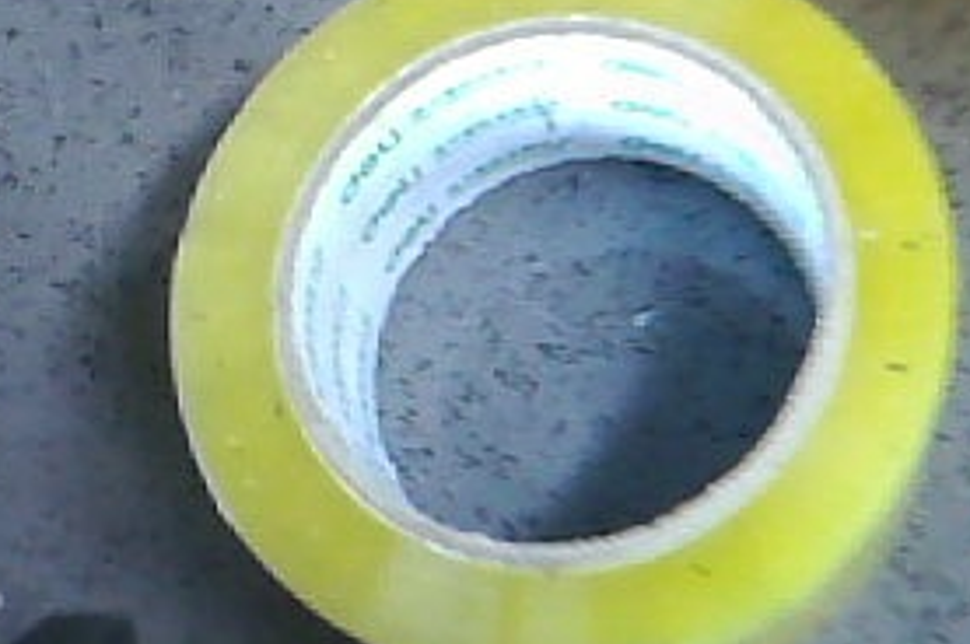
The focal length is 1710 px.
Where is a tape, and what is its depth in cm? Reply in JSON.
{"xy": [499, 61], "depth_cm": 26.5}
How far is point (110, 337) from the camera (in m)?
0.301
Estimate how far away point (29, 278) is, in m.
0.306
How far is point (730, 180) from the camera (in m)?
0.291
